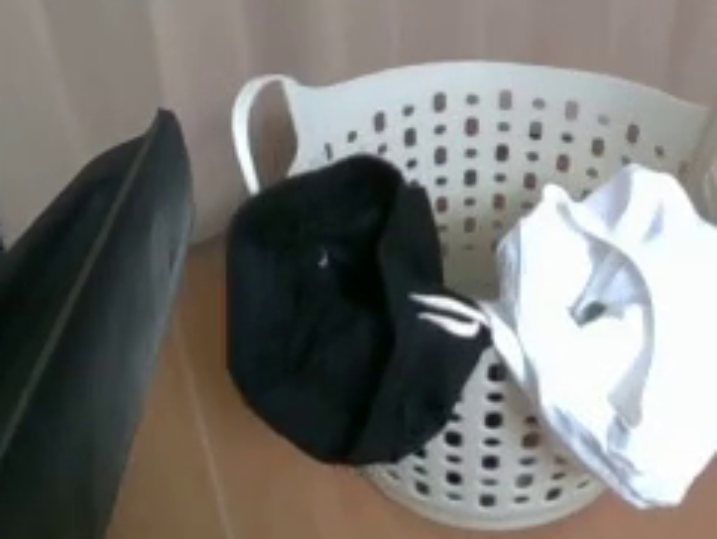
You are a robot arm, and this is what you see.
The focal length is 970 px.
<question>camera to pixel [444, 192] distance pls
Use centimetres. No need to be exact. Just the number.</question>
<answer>106</answer>
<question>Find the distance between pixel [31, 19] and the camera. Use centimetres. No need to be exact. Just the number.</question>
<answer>104</answer>
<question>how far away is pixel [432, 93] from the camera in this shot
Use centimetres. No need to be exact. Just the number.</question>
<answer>98</answer>
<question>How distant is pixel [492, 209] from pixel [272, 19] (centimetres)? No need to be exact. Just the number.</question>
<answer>32</answer>
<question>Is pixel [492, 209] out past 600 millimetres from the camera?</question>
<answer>yes</answer>
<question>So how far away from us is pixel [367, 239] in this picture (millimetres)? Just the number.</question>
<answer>748</answer>
